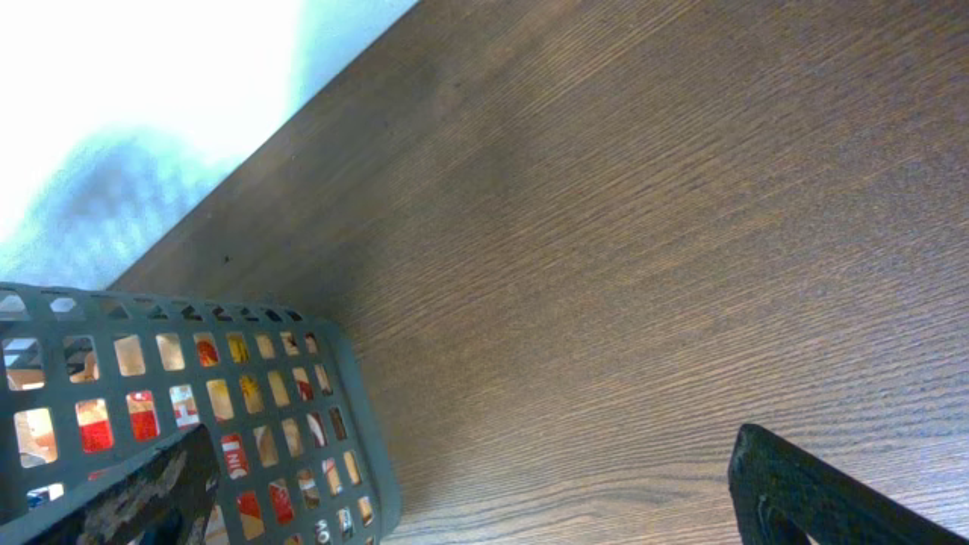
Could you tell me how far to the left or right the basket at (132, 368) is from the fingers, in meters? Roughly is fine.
That's 0.20 meters to the left.

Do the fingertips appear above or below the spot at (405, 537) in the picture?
The fingertips appear above the spot at (405, 537) in the picture.

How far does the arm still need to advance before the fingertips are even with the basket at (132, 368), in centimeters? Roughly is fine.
15 centimeters along the approach axis.

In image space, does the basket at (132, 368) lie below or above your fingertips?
The basket at (132, 368) appears above the fingertips in the picture.

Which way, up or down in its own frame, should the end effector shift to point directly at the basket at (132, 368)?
You'd move down.

